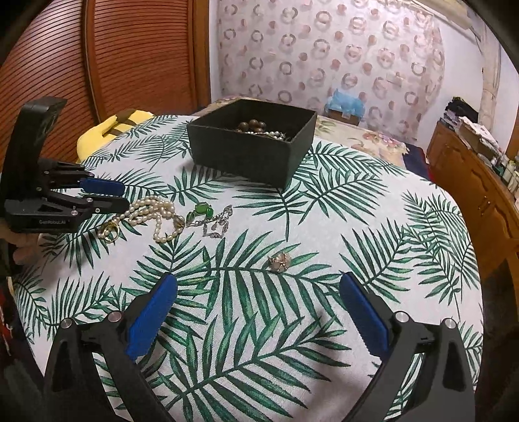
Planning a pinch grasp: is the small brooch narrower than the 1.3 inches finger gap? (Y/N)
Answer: Y
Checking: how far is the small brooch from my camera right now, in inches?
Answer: 5.7 inches
